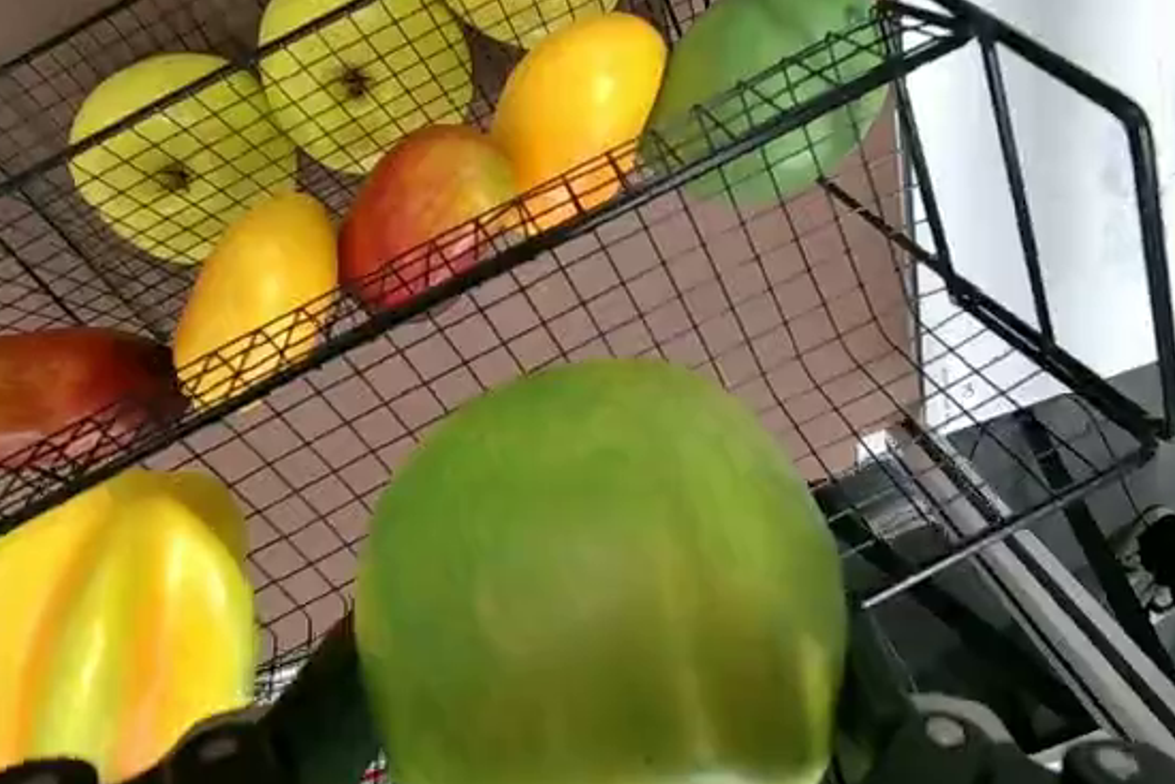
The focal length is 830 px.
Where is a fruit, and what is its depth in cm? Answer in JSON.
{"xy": [601, 622], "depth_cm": 10.6}
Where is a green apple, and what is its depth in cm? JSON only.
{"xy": [383, 69], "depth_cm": 42.8}
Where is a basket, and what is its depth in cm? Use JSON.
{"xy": [829, 255], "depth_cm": 67.0}
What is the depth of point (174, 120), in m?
0.419
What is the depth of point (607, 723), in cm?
10.3
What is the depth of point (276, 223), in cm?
35.3
